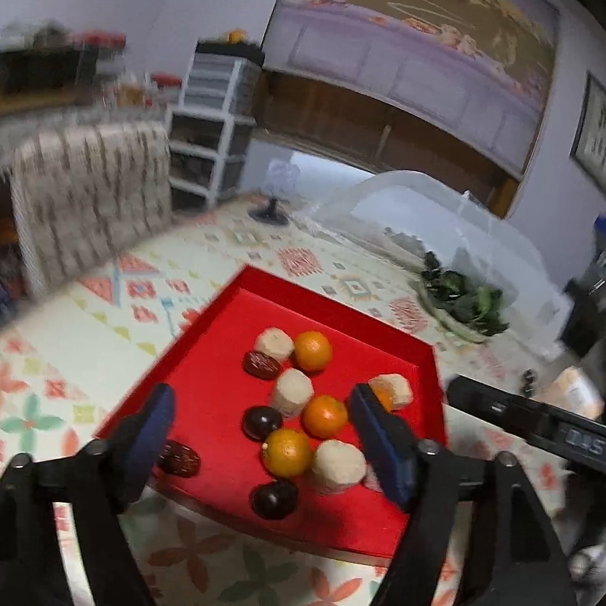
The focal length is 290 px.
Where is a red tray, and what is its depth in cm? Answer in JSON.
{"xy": [354, 525], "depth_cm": 15.3}
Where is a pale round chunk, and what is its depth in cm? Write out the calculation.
Position in the image: (274, 342)
Edges: (259, 335), (293, 350)
Size in the image = sqrt((293 - 259)**2 + (350 - 335)**2) = 37 px
Physical size ~ 3.2 cm
Distance = focal length * physical size / size in the image = 290 * 3.2 / 37 = 25.1 cm
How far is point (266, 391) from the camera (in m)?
0.230
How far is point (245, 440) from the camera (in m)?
0.191
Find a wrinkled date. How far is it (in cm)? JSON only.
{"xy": [179, 460], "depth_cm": 15.0}
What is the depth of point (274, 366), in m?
0.234
